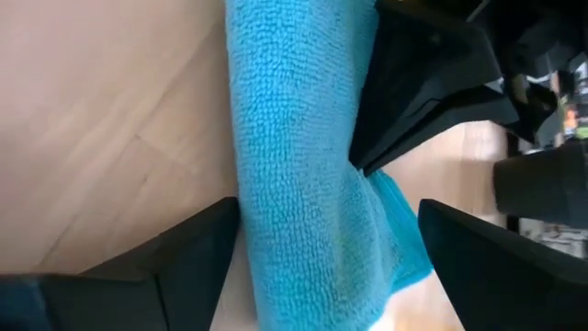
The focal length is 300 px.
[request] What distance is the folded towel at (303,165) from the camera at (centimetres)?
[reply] About 10.0 centimetres
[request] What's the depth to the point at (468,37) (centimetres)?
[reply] About 11.3 centimetres
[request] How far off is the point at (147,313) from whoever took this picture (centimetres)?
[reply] About 6.3 centimetres
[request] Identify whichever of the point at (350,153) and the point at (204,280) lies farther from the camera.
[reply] The point at (350,153)
